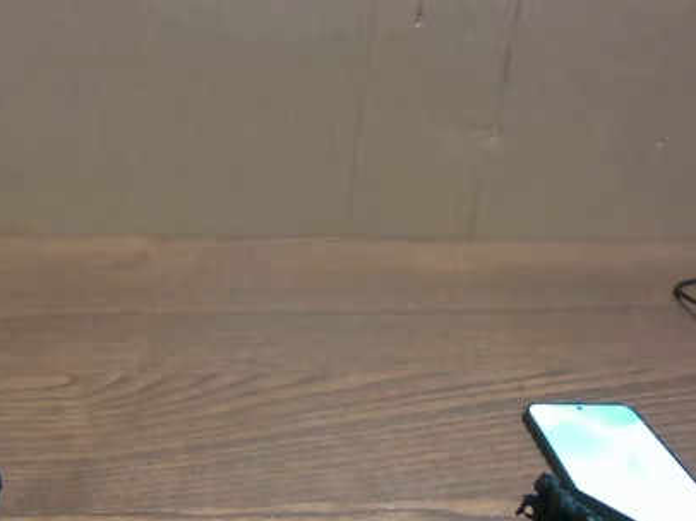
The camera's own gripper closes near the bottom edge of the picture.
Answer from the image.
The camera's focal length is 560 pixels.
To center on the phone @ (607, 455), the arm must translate right.
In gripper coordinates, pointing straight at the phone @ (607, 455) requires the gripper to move down.
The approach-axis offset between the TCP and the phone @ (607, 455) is 7.8in.
